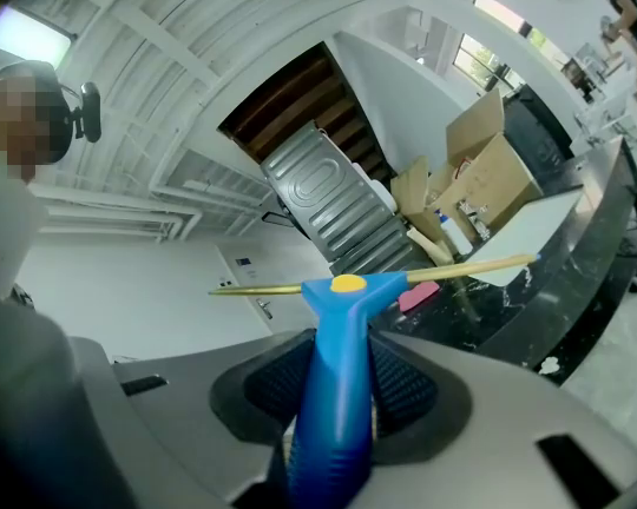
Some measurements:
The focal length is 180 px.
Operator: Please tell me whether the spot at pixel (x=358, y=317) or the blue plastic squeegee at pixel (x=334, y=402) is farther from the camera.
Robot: That would be the spot at pixel (x=358, y=317).
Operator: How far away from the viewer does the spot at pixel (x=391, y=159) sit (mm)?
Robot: I'd say 2116 millimetres.
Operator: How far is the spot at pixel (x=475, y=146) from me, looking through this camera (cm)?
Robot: Somewhere near 63.7 centimetres.
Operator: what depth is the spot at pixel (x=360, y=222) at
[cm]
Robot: It's about 95.4 centimetres away.
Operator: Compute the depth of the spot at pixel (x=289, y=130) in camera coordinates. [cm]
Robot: About 157.0 centimetres.
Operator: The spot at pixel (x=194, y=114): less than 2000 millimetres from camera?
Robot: yep
